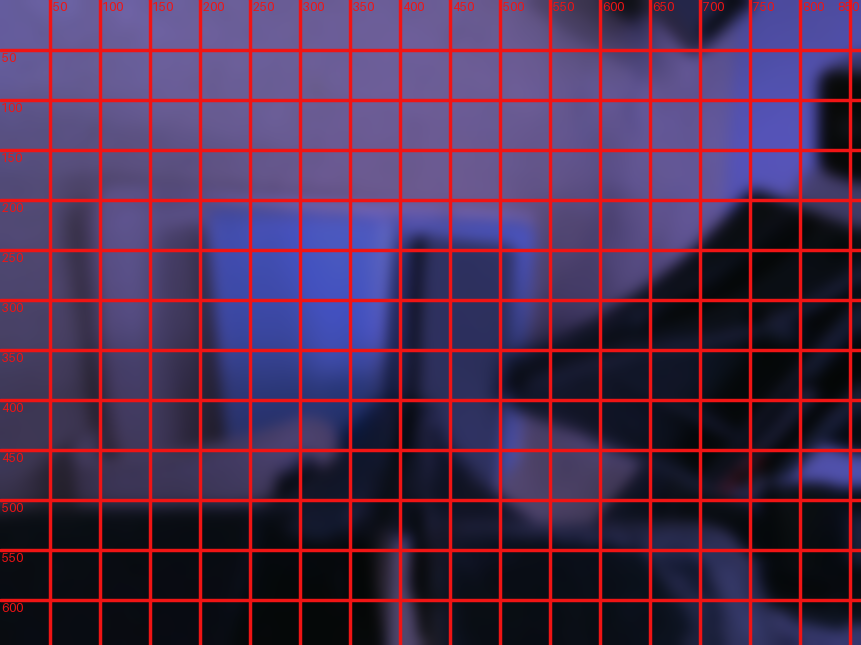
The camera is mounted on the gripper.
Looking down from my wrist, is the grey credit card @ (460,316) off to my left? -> No.
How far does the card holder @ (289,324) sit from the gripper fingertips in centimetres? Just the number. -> 4.8
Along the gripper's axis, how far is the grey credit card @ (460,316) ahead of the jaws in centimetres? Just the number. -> 2.9
